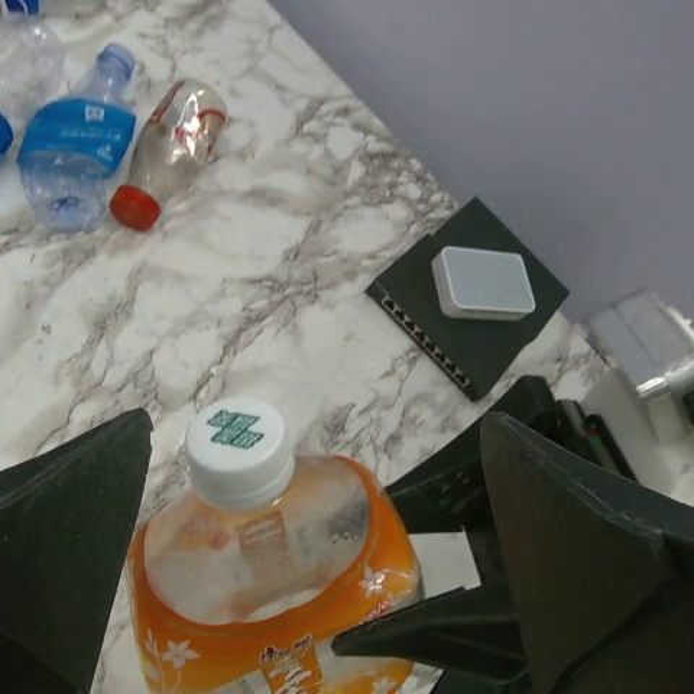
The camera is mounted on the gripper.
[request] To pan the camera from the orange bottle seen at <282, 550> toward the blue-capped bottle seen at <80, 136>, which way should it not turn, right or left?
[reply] Right.
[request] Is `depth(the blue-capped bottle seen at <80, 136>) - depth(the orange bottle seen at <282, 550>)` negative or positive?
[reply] Positive.
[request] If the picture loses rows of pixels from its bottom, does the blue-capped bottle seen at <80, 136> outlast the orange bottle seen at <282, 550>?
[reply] Yes.
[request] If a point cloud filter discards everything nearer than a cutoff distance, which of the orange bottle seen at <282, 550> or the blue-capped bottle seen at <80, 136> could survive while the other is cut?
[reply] The blue-capped bottle.
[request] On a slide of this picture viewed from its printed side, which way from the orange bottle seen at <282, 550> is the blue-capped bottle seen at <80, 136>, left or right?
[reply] Left.
